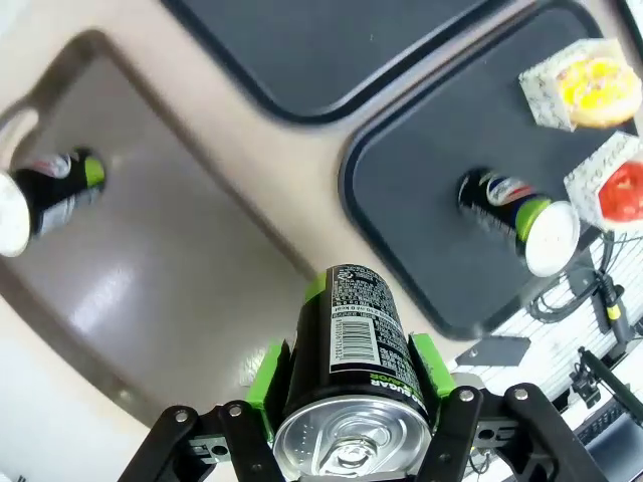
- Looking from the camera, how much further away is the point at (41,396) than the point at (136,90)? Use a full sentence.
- The distance from the camera to the point at (41,396) exceeds that to the point at (136,90) by 12.1 cm.
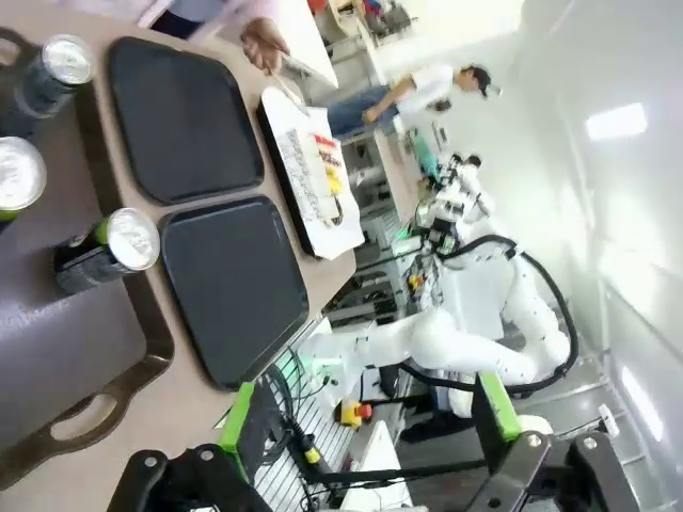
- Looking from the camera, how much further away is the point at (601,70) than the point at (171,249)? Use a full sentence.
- The distance from the camera to the point at (601,70) exceeds that to the point at (171,249) by 196.4 cm.
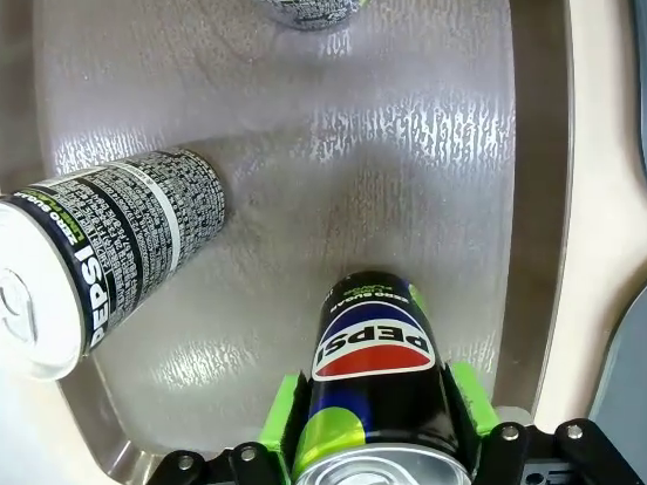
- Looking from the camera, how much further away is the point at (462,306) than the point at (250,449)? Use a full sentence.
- The distance from the camera to the point at (462,306) exceeds that to the point at (250,449) by 11.2 cm.
